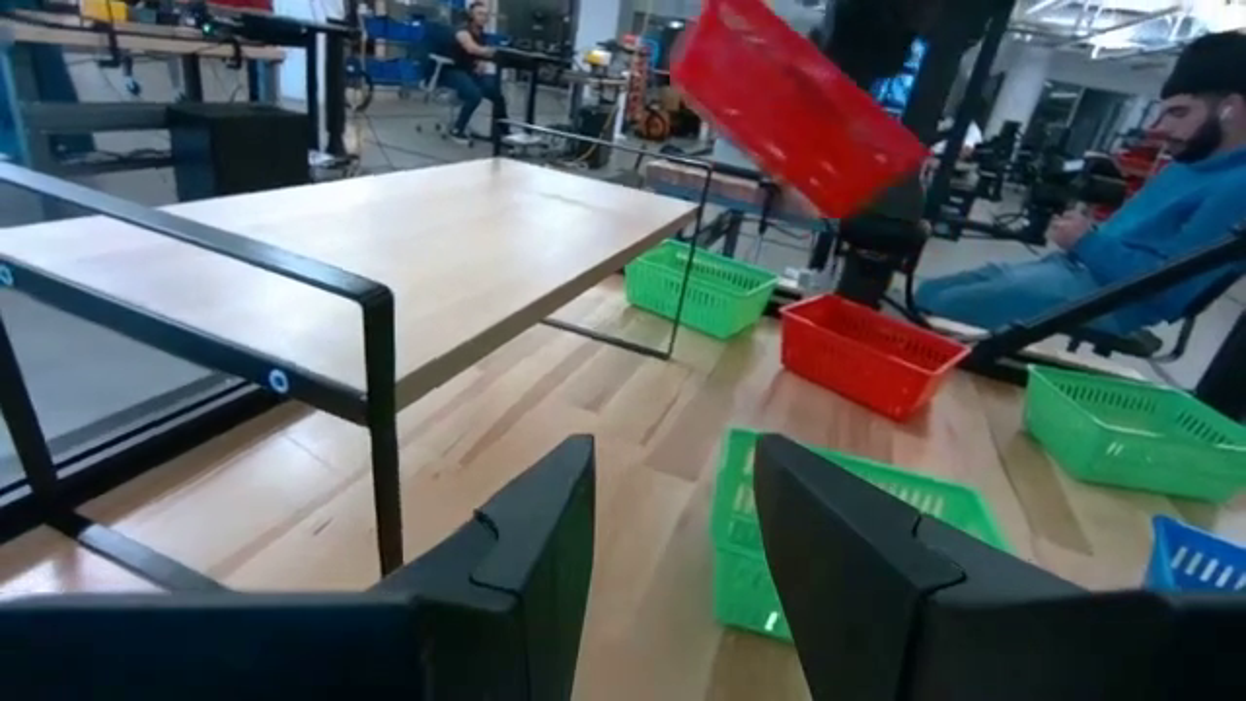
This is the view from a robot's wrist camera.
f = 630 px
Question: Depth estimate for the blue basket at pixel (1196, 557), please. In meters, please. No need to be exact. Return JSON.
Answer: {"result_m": 0.36}

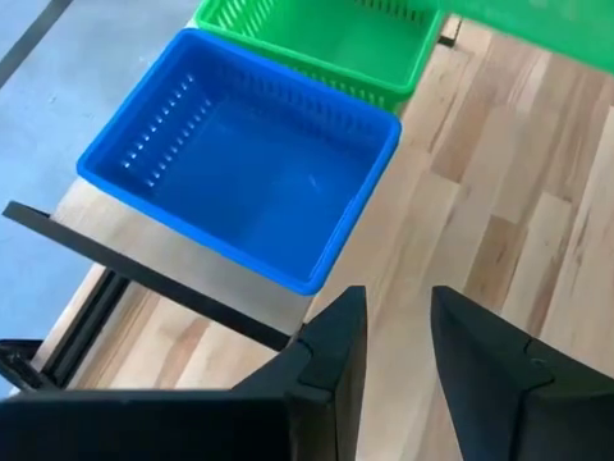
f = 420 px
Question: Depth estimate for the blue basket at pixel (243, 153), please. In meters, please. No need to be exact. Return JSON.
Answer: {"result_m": 0.30}

